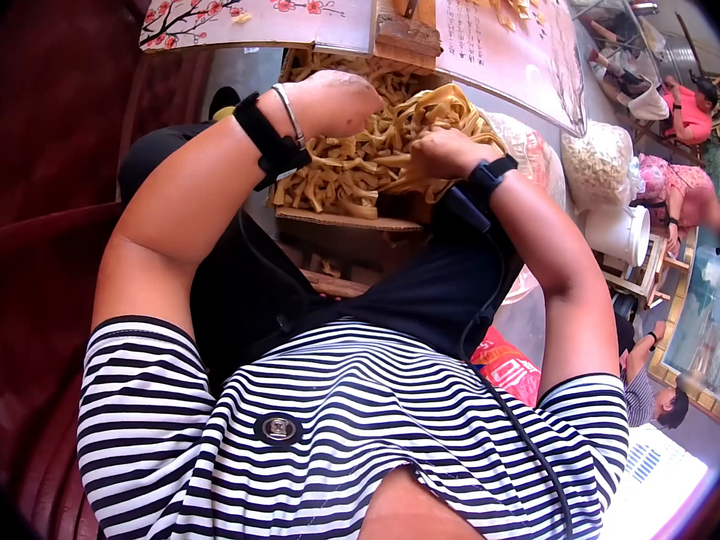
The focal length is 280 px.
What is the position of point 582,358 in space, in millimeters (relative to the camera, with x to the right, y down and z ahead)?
(209, 88, 186)

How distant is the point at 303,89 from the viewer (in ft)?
0.66

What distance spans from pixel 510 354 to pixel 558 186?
42.9cm

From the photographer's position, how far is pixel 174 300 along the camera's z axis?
183mm

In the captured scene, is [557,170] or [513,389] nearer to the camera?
[513,389]

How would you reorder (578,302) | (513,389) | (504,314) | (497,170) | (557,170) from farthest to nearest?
1. (504,314)
2. (557,170)
3. (513,389)
4. (497,170)
5. (578,302)

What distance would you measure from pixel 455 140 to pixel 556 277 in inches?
8.69

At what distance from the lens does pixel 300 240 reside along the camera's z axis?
27.31 inches

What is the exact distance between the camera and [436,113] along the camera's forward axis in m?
0.42

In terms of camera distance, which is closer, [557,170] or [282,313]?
[282,313]

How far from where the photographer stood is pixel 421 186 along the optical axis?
18.52 inches

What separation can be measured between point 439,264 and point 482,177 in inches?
5.88

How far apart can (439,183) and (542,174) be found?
0.26 meters

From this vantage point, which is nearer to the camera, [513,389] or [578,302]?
[578,302]

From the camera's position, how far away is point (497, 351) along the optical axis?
1.809 feet

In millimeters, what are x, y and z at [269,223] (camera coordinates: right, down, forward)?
(-229, -116, 669)

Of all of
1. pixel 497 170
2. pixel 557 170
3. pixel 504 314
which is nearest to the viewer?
pixel 497 170

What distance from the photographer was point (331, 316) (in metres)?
0.34

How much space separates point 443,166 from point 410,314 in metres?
0.21

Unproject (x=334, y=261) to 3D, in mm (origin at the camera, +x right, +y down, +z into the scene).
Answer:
(-66, -23, 724)

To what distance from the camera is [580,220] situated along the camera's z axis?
3.619 feet

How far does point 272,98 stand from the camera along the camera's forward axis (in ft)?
0.62

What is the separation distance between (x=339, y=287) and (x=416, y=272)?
135mm
